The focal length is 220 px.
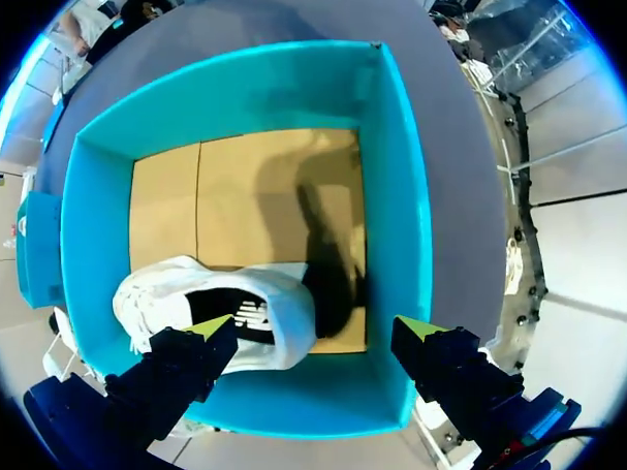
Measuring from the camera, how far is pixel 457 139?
0.249 m

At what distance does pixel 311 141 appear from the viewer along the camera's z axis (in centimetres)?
25.1

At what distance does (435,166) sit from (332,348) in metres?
0.270

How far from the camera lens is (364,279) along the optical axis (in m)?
0.244

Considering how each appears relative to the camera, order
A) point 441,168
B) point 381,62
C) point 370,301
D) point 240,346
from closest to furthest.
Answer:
point 381,62, point 240,346, point 370,301, point 441,168

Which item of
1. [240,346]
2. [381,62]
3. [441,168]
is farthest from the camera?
[441,168]

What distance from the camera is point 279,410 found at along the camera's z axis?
0.419 feet

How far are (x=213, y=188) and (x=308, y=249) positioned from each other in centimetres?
14.4

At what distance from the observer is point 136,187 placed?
260 mm

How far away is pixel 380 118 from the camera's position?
15.6cm

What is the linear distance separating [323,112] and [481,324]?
37.1 centimetres

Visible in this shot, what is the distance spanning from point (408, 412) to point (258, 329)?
0.157m

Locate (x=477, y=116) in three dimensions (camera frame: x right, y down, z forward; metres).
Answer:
(0.277, -0.202, 0.249)

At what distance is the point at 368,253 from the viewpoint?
23.7cm

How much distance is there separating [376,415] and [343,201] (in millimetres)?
218

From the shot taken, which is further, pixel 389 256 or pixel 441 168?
pixel 441 168

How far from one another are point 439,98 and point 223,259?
1.293ft

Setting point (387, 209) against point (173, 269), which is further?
point (173, 269)

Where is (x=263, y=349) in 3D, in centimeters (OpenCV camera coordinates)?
(-4.6, 10.7, 18.0)

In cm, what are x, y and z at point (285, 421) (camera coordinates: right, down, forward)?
(-2.1, 13.8, 11.6)

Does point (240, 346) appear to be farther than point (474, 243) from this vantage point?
No

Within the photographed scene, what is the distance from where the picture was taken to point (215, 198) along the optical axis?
254 millimetres

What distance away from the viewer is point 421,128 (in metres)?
0.252
